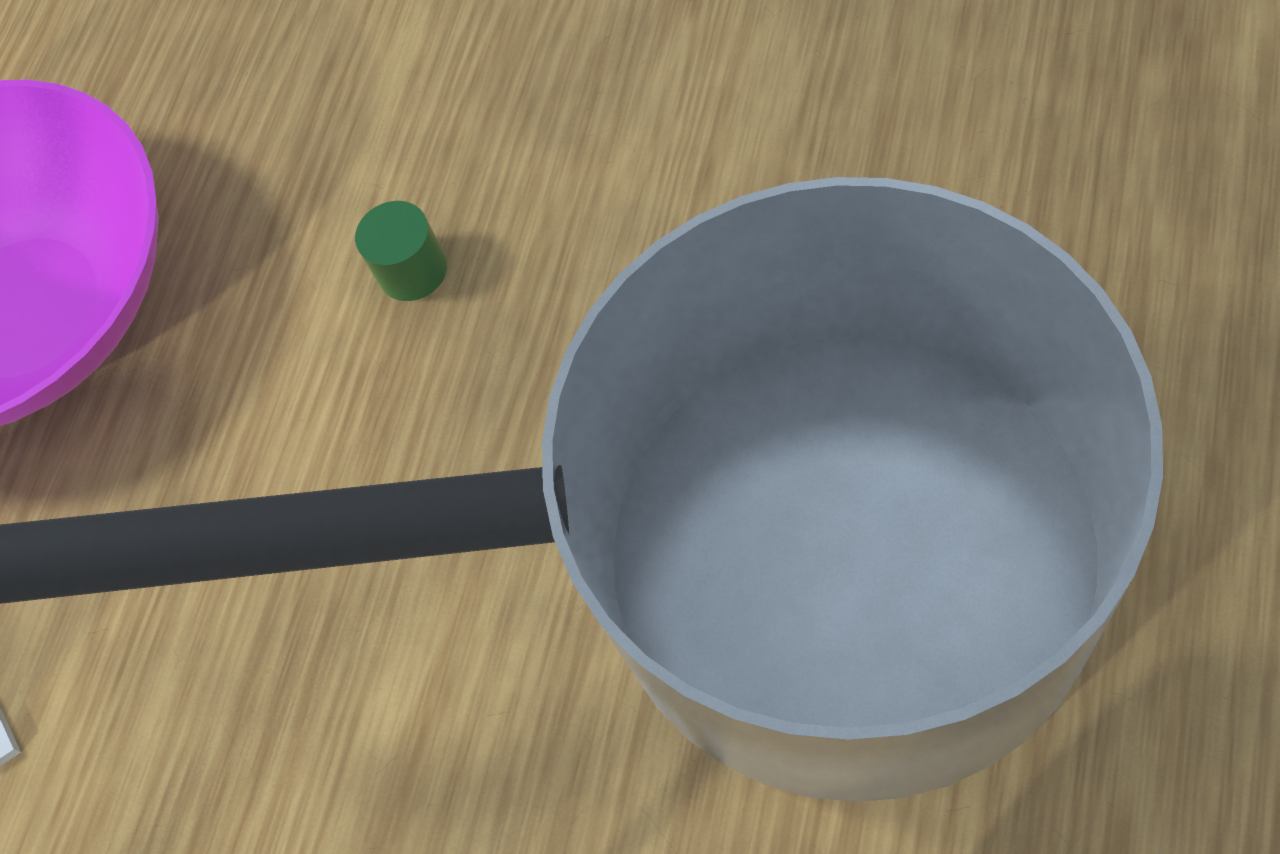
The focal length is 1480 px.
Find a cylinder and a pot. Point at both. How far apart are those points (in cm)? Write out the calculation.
Cylinder: at (401, 250), depth ≈ 54.0 cm
Pot: at (780, 487), depth ≈ 50.3 cm
Difference in the image plane ≈ 16.0 cm
Depth difference = 54.0 − 50.3 = 3.7 cm
Straight-line distance = √(difference in the image plane² + depth difference²) = √(16.0² + 3.7²) = 16.4 cm
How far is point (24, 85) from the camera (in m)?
0.573
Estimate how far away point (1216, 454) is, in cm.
48.9
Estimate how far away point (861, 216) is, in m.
0.456
